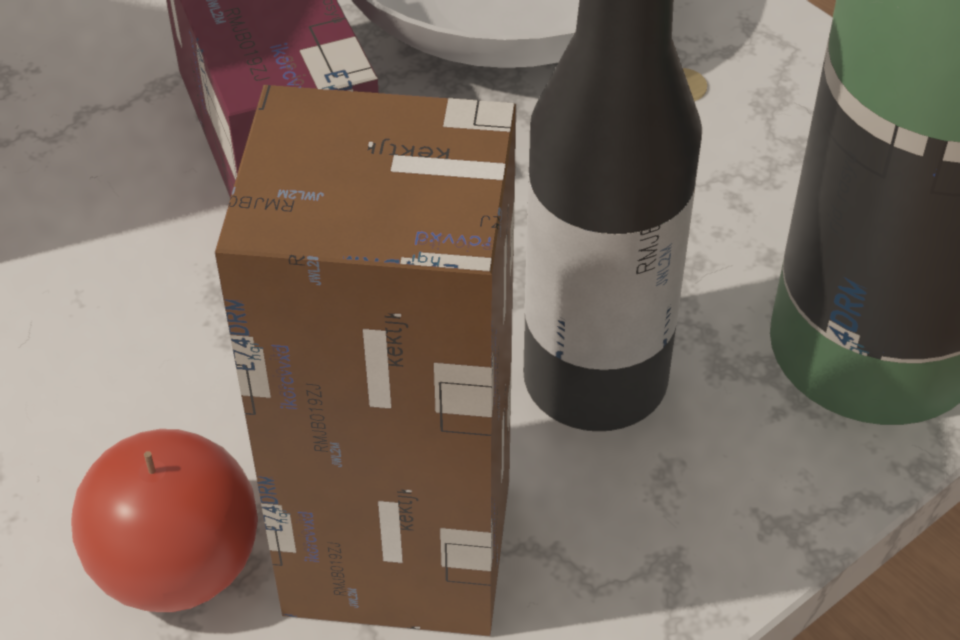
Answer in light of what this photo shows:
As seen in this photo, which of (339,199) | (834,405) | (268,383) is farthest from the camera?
(834,405)

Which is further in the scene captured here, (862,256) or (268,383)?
(862,256)

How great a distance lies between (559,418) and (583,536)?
55mm

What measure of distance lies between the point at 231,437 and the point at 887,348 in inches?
10.18

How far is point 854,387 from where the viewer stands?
2.119 feet

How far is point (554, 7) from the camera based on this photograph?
822 millimetres

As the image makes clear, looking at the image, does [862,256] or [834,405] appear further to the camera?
[834,405]

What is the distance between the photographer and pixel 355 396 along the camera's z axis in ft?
1.62

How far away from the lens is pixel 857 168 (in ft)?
1.87

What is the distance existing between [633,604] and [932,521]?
0.14 m

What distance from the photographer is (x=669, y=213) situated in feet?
1.87

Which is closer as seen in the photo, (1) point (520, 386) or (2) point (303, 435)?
(2) point (303, 435)

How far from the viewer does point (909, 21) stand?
51.6 centimetres

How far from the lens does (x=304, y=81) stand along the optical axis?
67.5 cm

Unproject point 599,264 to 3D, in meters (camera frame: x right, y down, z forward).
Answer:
(0.042, -0.020, 0.581)

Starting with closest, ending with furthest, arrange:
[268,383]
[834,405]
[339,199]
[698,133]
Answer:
[339,199] < [268,383] < [698,133] < [834,405]

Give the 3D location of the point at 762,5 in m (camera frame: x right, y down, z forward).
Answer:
(0.143, -0.159, 0.829)

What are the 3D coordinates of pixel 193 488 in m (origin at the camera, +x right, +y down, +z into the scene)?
(-0.099, 0.058, 0.569)

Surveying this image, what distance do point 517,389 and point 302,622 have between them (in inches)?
5.30

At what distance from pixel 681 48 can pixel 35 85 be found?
1.033 ft

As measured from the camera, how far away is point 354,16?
82.5cm

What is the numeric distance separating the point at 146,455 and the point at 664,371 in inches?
8.20

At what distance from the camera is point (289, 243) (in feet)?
1.49
